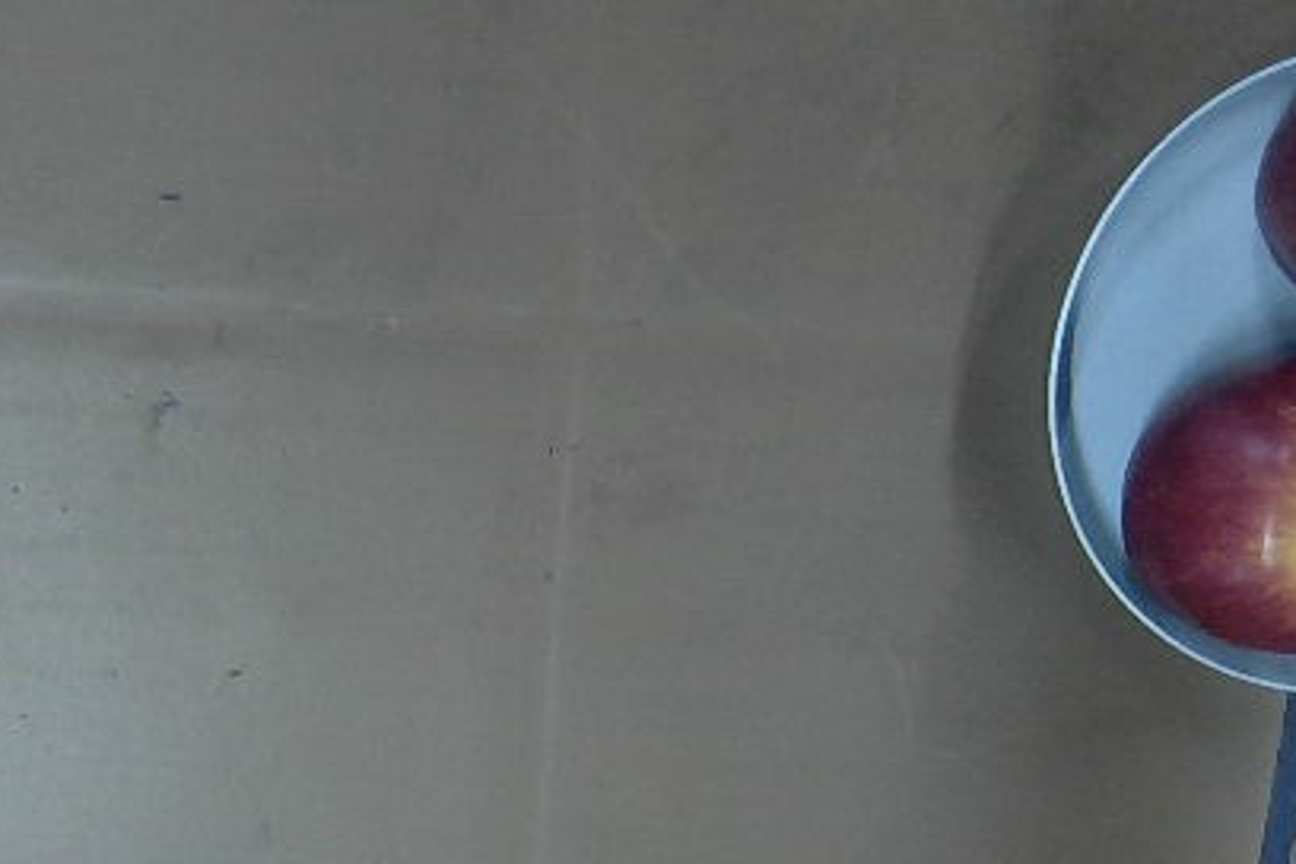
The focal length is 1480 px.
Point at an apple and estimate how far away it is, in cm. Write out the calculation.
Position in the image: (1288, 490)
Edges: (1288, 357), (1288, 652)
Size in pixels = 652 - 357 = 295 px
Physical size ≈ 7.8 cm
Distance = focal length × physical size / size in pixels = 1480 × 7.8 / 295 = 39.1 cm
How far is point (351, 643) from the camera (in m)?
0.452
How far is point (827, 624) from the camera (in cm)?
45.1
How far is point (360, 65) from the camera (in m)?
0.420
